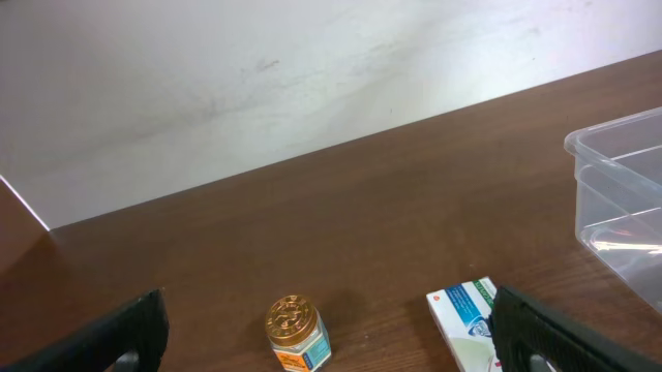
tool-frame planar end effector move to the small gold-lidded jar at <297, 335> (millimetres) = 24 left, 124 down
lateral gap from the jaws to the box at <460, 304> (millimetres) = 95 right
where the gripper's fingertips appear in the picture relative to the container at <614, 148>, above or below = below
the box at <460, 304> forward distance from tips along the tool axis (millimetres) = 112
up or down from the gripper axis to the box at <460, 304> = down
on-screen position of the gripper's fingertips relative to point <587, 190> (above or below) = below
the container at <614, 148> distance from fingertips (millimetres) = 293
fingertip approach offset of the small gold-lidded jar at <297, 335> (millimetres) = 94
